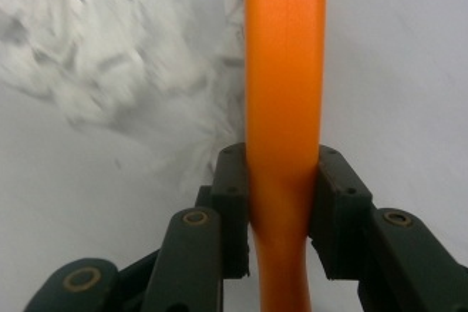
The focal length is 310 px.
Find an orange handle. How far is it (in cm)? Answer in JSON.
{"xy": [285, 3], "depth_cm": 7.9}
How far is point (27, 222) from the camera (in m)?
0.171
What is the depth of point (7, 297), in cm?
17.4
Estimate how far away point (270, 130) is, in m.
0.087
